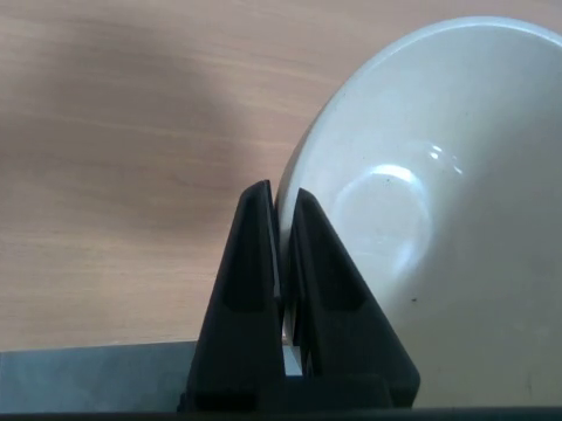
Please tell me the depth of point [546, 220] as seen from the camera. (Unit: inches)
It's about 6.3 inches away.

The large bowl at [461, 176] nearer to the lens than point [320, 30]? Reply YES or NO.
YES

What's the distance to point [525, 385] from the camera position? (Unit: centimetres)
Roughly 14.5 centimetres from the viewpoint.

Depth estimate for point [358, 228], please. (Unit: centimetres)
Maybe 16.8 centimetres.

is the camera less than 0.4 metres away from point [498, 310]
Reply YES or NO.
YES

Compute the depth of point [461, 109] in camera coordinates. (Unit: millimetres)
Around 152 millimetres.

